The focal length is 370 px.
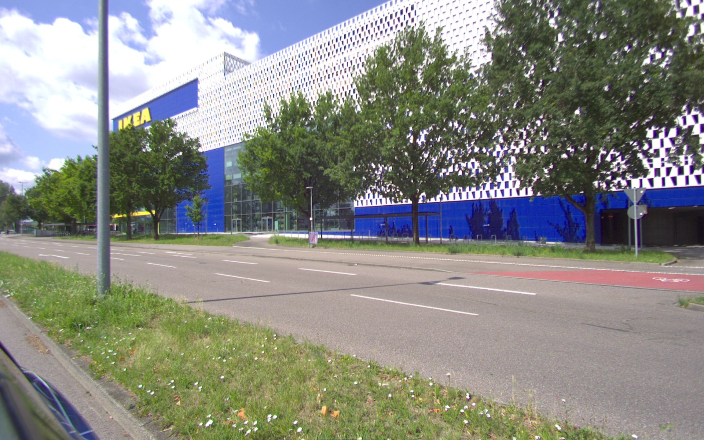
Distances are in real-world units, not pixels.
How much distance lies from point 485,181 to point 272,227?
39.1 meters

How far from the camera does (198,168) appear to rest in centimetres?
4690

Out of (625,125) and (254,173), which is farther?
(254,173)

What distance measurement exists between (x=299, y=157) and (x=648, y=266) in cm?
2346

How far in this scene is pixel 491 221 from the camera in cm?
3703

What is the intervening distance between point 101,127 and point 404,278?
30.5 ft

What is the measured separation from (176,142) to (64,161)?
3466 centimetres

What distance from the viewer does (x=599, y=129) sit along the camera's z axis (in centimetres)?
1685

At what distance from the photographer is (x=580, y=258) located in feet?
54.9

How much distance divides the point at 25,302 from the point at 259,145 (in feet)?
94.0

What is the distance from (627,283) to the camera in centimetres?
1091

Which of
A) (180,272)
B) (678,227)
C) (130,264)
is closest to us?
(180,272)

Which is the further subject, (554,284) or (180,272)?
(180,272)

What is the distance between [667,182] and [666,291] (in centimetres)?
2584

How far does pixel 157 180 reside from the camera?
51.5m

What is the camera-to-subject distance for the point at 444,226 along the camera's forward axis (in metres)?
40.1

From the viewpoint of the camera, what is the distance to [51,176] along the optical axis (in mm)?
64643

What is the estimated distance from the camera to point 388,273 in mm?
13709

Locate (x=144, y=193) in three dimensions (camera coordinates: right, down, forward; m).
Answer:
(-23.05, -2.81, 41.72)

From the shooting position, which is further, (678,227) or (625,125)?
(678,227)

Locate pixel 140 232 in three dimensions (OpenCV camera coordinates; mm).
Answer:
(-36827, 2331, 65341)

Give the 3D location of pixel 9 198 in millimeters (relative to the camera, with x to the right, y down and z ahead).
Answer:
(-70161, -4013, 76219)

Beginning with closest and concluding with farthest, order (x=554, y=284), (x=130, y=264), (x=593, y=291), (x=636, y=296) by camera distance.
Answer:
(x=636, y=296) → (x=593, y=291) → (x=554, y=284) → (x=130, y=264)
